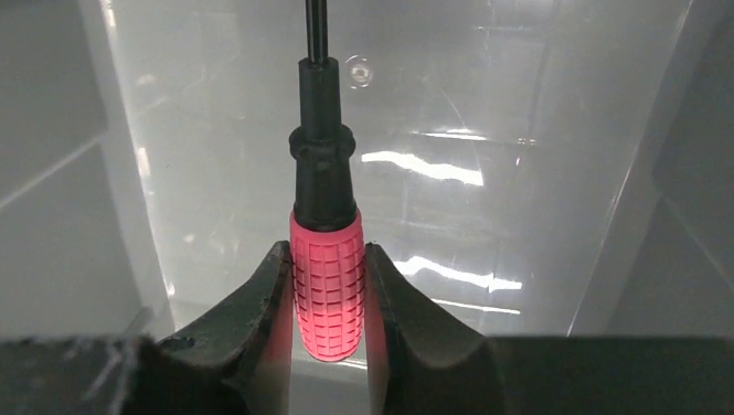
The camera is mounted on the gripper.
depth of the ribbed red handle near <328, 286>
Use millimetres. roughly 131 mm
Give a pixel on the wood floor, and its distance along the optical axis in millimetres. no wood floor in this image
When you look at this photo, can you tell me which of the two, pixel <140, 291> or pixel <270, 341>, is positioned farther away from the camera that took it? pixel <140, 291>
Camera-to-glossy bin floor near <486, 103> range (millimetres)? roughly 213 mm
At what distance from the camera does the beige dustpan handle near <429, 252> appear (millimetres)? not in the image
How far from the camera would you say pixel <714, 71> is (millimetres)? roughly 179 mm
